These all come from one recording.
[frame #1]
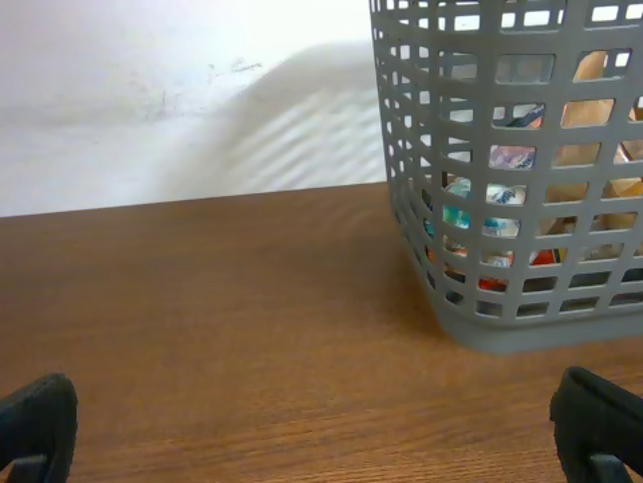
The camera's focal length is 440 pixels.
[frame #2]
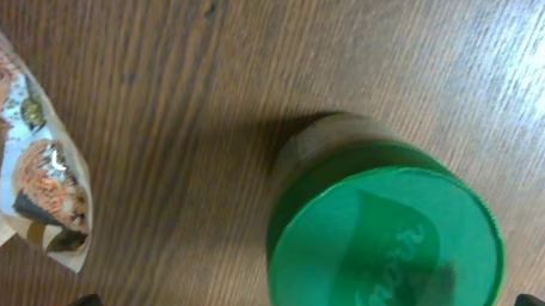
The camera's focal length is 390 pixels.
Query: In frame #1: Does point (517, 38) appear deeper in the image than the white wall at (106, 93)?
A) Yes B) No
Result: B
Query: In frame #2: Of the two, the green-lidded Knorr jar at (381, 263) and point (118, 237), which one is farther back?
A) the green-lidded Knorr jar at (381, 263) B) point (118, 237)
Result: B
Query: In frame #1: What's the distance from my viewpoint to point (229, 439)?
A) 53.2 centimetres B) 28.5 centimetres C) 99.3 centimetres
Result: B
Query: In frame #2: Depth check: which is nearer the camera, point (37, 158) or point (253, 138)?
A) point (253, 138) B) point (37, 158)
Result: B
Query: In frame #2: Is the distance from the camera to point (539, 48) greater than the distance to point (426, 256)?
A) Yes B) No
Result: A
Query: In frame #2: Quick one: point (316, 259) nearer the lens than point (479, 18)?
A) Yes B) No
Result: A
